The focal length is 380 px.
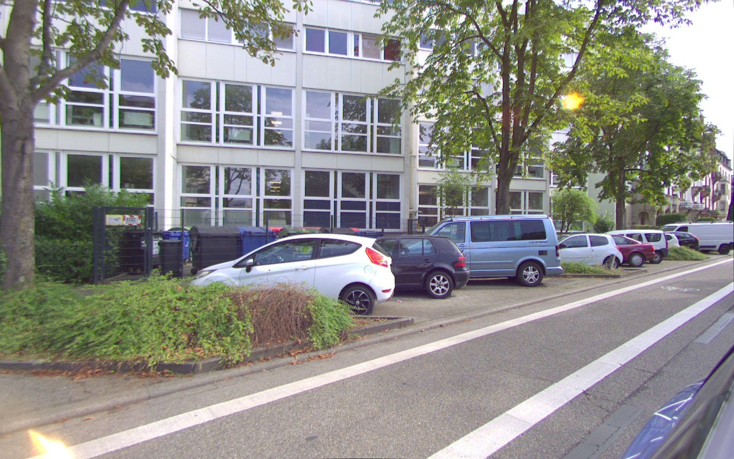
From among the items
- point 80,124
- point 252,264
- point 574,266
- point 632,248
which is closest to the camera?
point 252,264

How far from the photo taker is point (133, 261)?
11360 millimetres

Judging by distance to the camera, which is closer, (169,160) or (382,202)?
(169,160)

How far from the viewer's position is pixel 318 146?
22721mm

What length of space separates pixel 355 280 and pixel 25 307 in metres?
4.64

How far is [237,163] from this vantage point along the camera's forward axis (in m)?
17.4

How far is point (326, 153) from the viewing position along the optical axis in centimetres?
1833

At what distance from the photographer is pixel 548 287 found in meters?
9.74

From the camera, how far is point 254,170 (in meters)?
17.6

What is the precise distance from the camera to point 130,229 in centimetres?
1137

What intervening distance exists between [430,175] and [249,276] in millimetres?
18501

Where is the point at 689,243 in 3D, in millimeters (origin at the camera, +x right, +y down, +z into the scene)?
(18636, 984, 21573)

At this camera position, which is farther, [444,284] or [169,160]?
[169,160]

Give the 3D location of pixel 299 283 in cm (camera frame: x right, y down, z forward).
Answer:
(-109, 98, 665)

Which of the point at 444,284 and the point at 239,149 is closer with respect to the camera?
the point at 444,284

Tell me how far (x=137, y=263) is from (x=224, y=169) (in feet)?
29.5

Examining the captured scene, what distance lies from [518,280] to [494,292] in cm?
282

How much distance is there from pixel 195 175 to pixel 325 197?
26.9ft

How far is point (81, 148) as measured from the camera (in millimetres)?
14505

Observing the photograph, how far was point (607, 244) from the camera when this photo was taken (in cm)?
1490

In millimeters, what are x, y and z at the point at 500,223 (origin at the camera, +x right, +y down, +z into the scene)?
(3957, -57, 10866)

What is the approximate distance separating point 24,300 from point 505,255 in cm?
1013

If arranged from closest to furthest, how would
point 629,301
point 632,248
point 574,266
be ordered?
point 629,301 < point 574,266 < point 632,248
